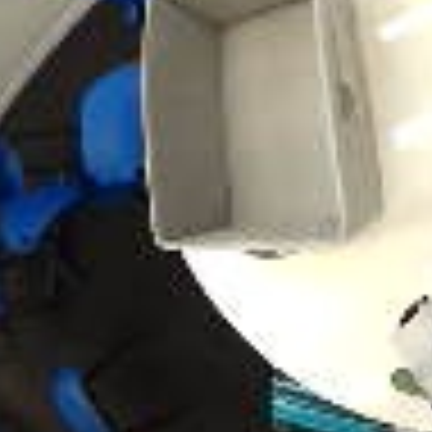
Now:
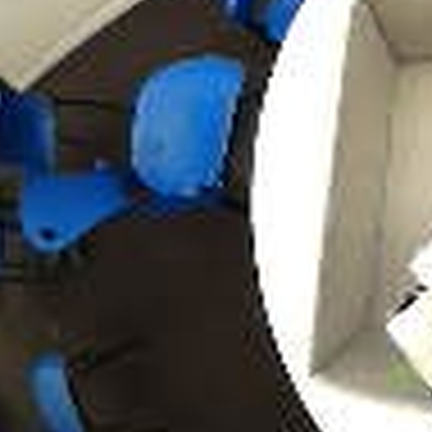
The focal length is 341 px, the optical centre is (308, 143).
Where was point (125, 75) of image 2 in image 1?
[65, 100]
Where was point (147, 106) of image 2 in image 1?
[89, 121]
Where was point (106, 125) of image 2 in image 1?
[62, 148]
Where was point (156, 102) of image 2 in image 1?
[95, 115]
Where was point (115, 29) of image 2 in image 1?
[55, 60]
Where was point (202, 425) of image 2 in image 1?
[213, 399]
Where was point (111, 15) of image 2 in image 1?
[47, 49]
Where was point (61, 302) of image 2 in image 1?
[67, 326]
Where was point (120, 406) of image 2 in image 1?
[141, 406]
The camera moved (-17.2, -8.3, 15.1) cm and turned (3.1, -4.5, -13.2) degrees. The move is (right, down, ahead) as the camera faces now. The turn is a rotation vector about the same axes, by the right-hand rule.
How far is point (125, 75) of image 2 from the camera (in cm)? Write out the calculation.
Same point in image 1: (65, 100)
Lens distortion: too large to triangulate
Depth ≈ 218.2 cm
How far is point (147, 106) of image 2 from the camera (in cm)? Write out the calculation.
Same point in image 1: (89, 121)
Lens distortion: too large to triangulate
Depth ≈ 117.7 cm
